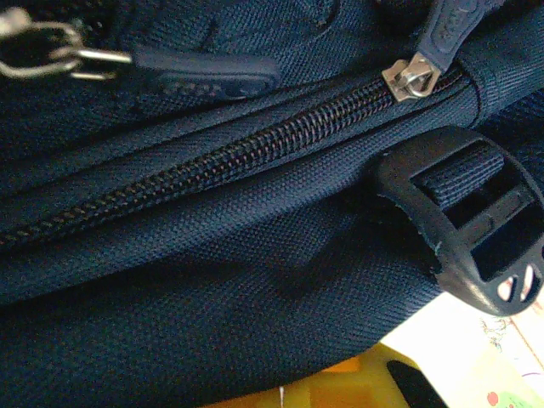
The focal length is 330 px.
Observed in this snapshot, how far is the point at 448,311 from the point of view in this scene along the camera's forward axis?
0.604 feet

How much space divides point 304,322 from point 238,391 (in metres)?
0.021

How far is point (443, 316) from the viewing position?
0.182m

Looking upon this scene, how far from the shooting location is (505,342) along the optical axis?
19.8cm

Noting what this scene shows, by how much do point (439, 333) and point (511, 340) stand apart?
0.060 m

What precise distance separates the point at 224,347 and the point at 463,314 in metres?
0.171

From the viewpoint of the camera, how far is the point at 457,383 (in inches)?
6.88

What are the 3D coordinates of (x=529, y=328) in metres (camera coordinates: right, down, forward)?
(0.161, 0.078, 0.207)

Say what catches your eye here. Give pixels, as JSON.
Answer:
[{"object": "zip", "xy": [255, 144]}, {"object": "black plastic buckle", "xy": [463, 229]}]

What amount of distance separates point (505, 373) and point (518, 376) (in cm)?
1.1

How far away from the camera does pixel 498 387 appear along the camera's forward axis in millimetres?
184

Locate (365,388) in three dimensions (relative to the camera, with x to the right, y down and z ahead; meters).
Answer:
(0.016, 0.033, 0.058)

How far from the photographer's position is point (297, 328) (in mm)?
72

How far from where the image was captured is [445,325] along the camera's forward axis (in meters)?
0.182

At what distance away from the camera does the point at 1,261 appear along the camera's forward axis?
68 mm
